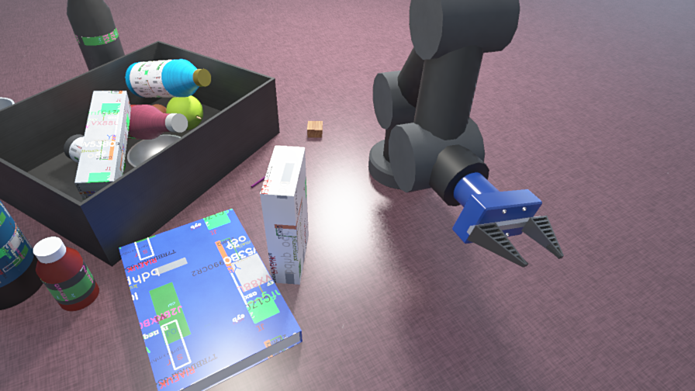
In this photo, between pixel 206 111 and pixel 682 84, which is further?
pixel 682 84

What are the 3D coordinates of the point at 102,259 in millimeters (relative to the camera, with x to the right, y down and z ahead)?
(-353, 92, 629)

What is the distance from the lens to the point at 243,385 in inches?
19.92

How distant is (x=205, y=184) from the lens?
0.741 metres

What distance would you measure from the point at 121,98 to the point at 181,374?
457mm

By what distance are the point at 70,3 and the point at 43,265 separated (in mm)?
548

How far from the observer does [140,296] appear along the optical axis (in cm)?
55.8

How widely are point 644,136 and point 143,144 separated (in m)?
1.002

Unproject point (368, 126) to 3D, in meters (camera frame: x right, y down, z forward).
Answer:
(0.043, -0.143, 0.912)

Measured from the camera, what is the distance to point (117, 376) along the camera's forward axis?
1.669ft

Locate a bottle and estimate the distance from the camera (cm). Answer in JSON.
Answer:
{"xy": [65, 275], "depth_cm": 53.0}

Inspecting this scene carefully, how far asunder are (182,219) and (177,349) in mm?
245

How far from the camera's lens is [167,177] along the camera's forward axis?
65.7cm

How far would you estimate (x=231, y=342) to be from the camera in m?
0.516

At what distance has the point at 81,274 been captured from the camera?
549mm

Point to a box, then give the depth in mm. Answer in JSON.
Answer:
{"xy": [103, 142], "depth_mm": 649}

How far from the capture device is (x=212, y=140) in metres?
0.715

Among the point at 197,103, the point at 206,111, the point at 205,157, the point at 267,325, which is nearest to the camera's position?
the point at 267,325

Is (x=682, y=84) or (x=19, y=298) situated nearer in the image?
(x=19, y=298)
